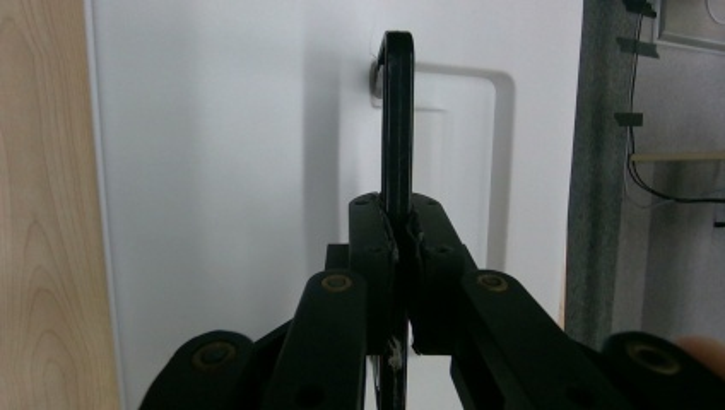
between the point at (679, 139) and the point at (74, 103) which is further from camera
point at (679, 139)
how far away is the point at (643, 105) from the camera in this shot
Give it in m. Digits only.
1.33
What's the depth to the point at (594, 178)? Give it in m. Digits only.
1.28
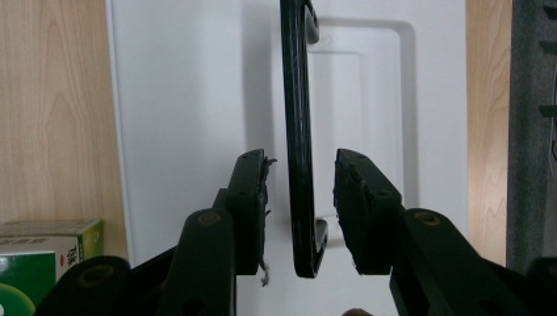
between the point at (489, 34) and the green carton near (40, 263) which is further from camera
point at (489, 34)
how far away is the point at (515, 17) from the camera in this shot
Give it in m. Digits only.
1.09
What's the depth to the point at (239, 223)? Give it in m. Digits only.
0.07
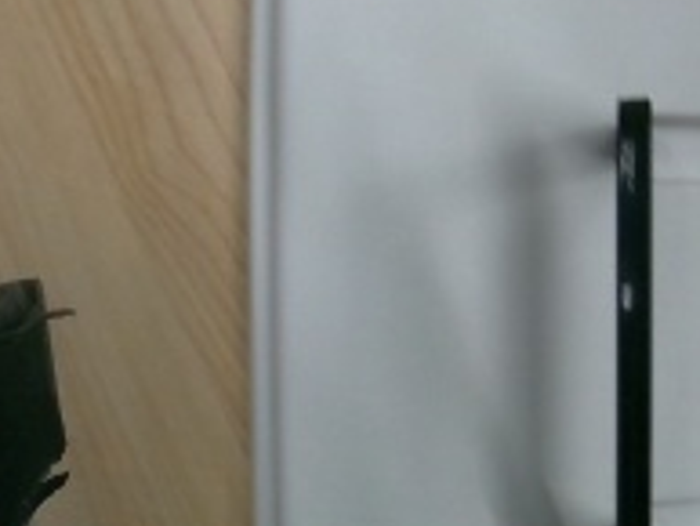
how far away is the point at (549, 429) from the camera in this shot
Give it in m. Digits only.
0.18
What's the depth to the point at (99, 117)? Give it in m. Digits only.
0.19
